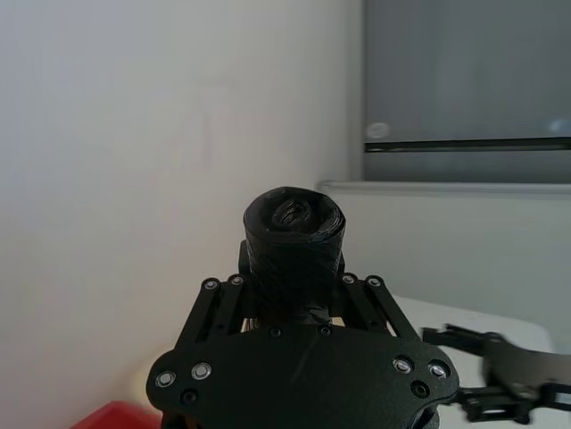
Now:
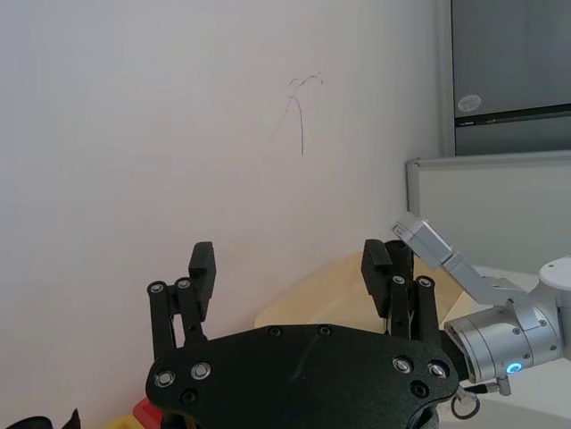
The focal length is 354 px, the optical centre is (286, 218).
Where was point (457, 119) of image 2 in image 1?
[366, 144]
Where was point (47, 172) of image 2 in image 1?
out of view
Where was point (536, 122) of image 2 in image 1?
[434, 155]
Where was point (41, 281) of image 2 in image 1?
out of view
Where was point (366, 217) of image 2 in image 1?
hidden
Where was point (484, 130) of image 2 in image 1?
[390, 157]
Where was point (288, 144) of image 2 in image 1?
[189, 152]
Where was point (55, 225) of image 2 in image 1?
out of view
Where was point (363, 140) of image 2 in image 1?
[275, 157]
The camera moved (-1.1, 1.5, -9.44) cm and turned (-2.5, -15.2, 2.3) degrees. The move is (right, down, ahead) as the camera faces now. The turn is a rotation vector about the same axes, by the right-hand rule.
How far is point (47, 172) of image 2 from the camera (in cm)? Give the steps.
Same point in image 1: out of view, so can't triangulate
Depth ≈ 37.3 cm
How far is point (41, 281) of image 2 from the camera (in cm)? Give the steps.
Same point in image 1: out of view, so can't triangulate
Depth ≈ 37.7 cm
